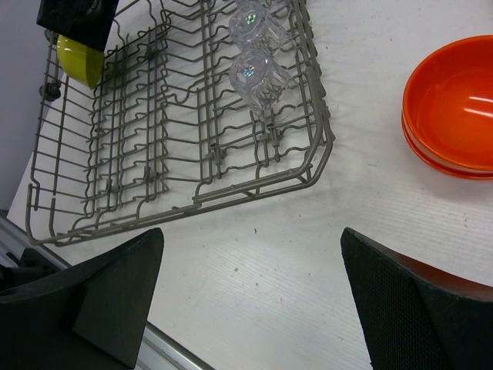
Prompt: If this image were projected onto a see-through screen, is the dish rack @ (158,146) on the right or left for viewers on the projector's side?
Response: Left

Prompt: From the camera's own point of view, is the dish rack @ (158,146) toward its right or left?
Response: Left

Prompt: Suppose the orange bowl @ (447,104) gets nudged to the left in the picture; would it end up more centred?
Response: Yes

